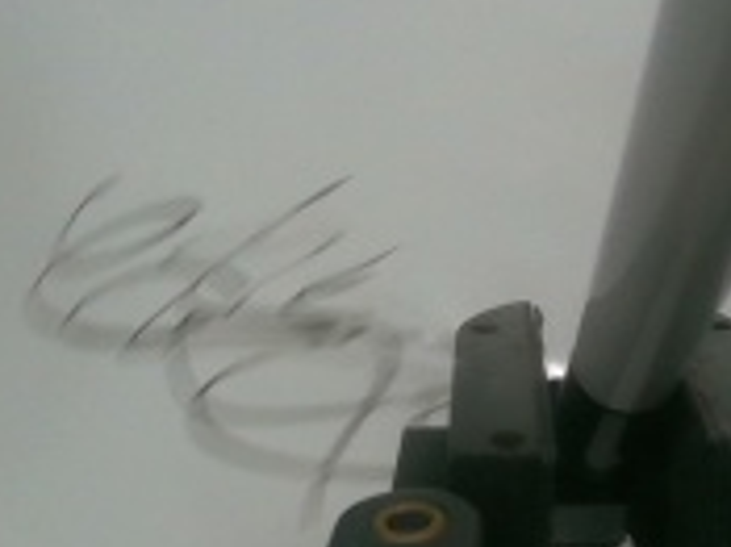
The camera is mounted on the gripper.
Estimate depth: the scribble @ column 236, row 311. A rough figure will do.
16 centimeters.
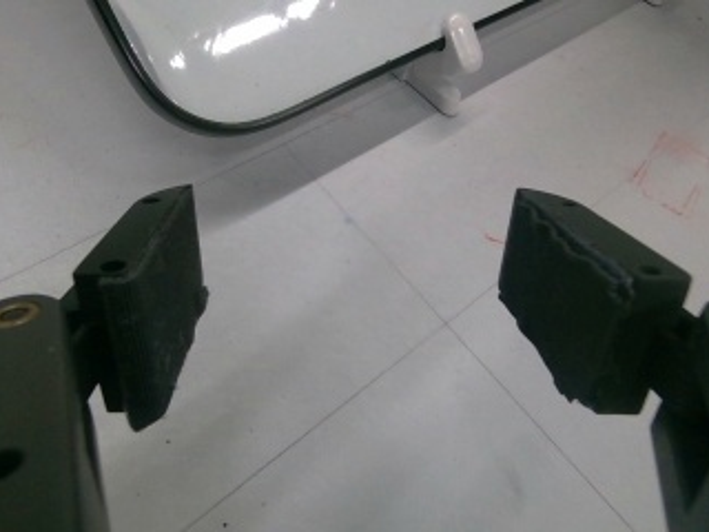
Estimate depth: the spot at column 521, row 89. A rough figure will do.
23 centimeters.
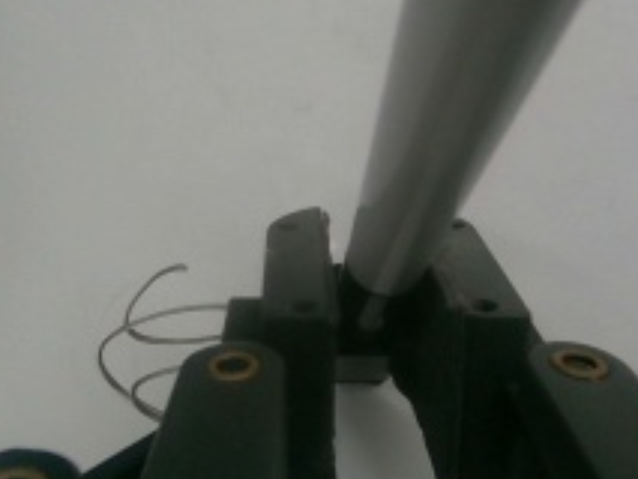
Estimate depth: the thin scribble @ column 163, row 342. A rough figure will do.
14 centimeters.
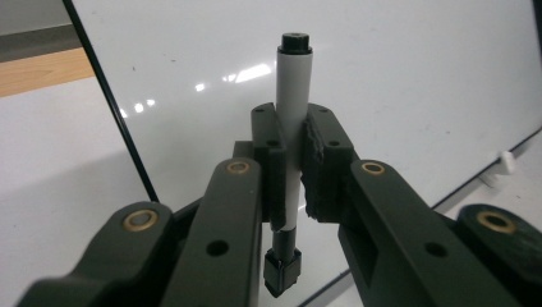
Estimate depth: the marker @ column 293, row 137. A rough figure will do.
11 centimeters.
